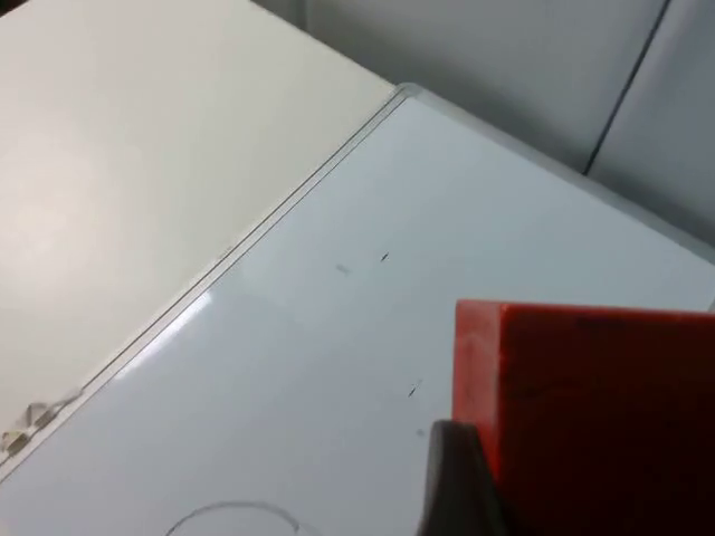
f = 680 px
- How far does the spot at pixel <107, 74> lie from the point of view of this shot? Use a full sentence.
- The camera's distance to the spot at pixel <107, 74> comes out to 28.8 in.
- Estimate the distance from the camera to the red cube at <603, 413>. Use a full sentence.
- The photo places the red cube at <603, 413> at a depth of 3.8 in.
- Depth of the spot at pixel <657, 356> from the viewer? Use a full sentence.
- The z-distance from the camera to the spot at pixel <657, 356> is 3.8 in.
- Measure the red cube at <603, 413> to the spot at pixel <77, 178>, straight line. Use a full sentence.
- A straight line from the red cube at <603, 413> to the spot at pixel <77, 178> would be 25.8 in long.
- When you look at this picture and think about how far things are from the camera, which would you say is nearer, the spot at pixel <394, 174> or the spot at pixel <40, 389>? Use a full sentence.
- Between the spot at pixel <394, 174> and the spot at pixel <40, 389>, the one more in the foreground is the spot at pixel <40, 389>.
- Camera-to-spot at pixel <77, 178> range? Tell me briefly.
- The spot at pixel <77, 178> sits 26.1 in from the camera.
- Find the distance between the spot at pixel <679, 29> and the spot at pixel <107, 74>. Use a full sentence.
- The Euclidean distance from the spot at pixel <679, 29> to the spot at pixel <107, 74> measures 21.8 in.
